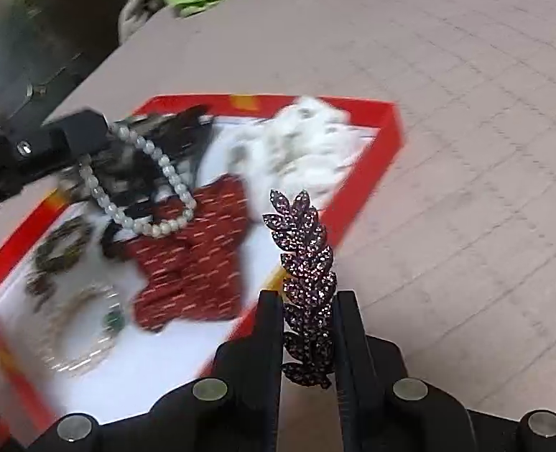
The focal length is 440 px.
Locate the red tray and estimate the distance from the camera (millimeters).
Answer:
(374, 168), 258 millimeters

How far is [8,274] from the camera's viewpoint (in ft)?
1.118

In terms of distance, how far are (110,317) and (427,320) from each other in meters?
0.181

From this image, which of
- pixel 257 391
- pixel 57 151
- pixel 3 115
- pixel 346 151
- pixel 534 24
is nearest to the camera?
pixel 257 391

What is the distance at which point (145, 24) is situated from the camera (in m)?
0.820

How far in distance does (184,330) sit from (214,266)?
0.043 meters

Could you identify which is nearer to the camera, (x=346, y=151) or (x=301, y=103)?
(x=346, y=151)

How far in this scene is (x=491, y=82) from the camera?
11.40 inches

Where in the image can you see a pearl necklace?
(148,190)

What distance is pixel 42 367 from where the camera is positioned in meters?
0.255

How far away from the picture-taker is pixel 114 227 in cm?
31.8

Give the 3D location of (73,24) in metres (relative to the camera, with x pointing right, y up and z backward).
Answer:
(-0.590, 0.555, -1.064)

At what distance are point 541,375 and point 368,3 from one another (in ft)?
1.548

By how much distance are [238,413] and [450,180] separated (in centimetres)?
20.8

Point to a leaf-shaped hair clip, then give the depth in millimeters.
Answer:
[306, 269], 135 millimeters

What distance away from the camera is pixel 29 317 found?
0.295 metres

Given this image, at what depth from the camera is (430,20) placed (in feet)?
1.295

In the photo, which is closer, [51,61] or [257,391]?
[257,391]

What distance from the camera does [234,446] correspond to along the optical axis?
0.071m

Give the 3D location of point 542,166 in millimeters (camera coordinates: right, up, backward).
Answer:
(153, 32, -222)
